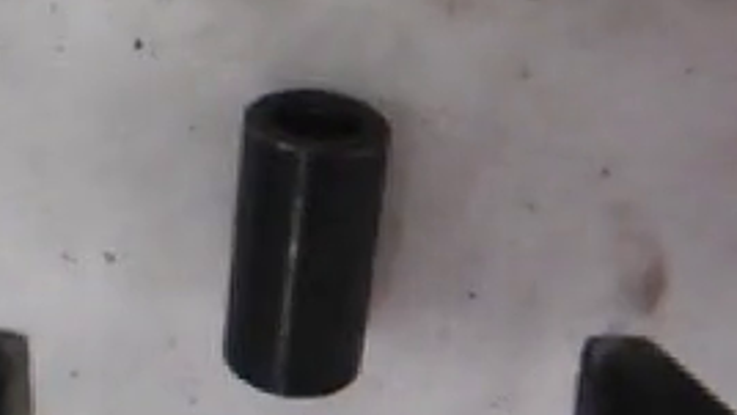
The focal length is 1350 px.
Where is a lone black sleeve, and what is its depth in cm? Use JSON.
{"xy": [309, 240], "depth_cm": 15.8}
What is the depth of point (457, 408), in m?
0.184
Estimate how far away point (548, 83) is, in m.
0.167
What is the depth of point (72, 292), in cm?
18.0
